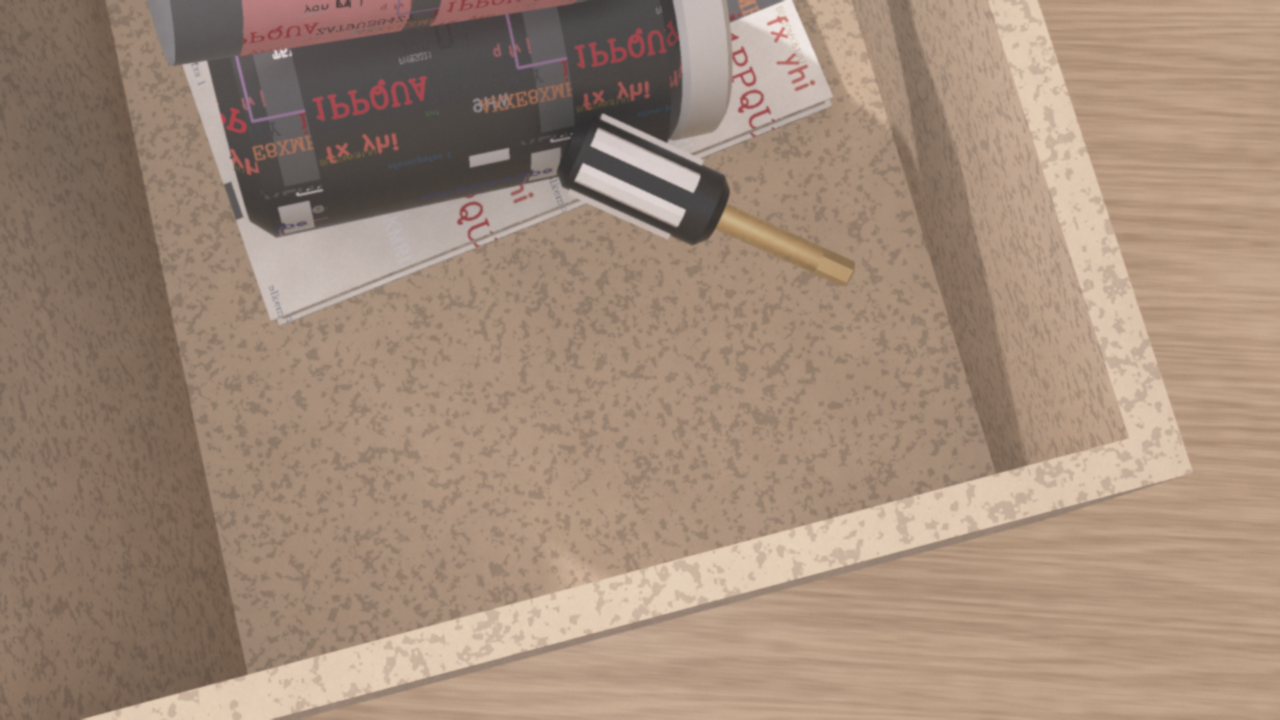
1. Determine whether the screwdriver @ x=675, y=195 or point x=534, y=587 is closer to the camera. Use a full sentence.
Of the screwdriver @ x=675, y=195 and point x=534, y=587, the one in front from the camera's view is the screwdriver @ x=675, y=195.
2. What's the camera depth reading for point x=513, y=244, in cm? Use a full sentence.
The range from the camera to point x=513, y=244 is 49.2 cm.
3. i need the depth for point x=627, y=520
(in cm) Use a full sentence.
From the look of it, point x=627, y=520 is 47.4 cm from the camera.
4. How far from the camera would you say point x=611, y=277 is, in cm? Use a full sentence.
The distance from the camera to point x=611, y=277 is 48.7 cm.
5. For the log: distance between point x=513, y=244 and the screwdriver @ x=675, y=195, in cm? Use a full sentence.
The screwdriver @ x=675, y=195 lies at a distance from point x=513, y=244 of about 10.0 cm.
